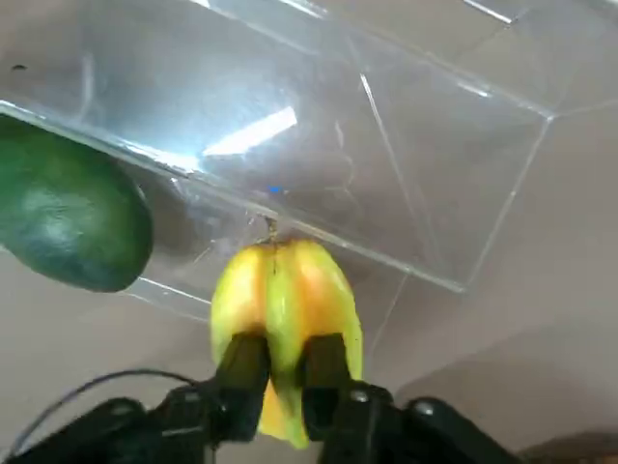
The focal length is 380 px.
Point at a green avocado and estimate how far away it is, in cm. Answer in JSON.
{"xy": [75, 221], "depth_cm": 14.9}
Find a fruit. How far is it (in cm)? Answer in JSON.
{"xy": [286, 292], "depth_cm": 14.1}
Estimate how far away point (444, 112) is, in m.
0.23
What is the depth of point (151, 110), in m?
0.22
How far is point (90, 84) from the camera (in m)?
0.22
